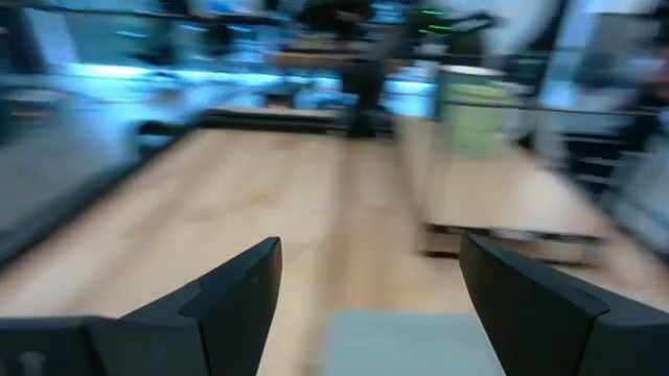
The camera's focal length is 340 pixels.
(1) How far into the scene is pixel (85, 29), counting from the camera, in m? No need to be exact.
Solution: approx. 4.04 m
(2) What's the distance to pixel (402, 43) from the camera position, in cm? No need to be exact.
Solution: approx. 74 cm
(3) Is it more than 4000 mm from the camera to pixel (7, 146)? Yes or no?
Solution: no
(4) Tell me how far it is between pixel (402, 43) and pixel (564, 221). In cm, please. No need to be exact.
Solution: approx. 51 cm
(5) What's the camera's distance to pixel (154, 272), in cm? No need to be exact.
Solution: approx. 35 cm
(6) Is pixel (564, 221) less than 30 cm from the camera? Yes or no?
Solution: no
